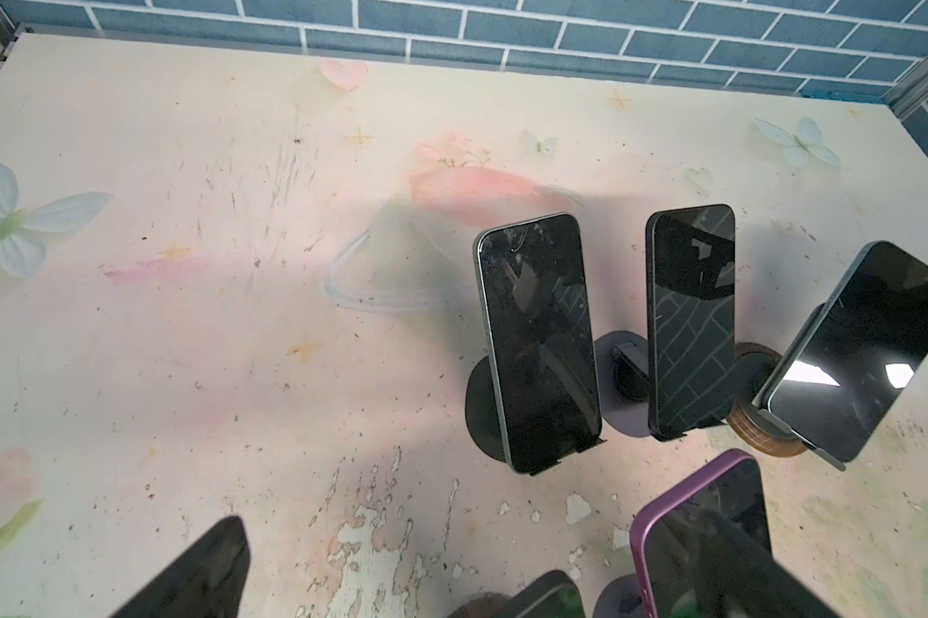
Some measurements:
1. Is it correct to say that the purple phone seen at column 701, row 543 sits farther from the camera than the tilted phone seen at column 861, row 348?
no
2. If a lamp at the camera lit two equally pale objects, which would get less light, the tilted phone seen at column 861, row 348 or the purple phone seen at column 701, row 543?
the tilted phone
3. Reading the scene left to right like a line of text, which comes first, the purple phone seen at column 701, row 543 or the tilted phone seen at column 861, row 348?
the purple phone
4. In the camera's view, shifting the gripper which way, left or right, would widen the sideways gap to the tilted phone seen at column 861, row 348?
left
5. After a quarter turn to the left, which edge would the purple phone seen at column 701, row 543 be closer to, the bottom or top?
top
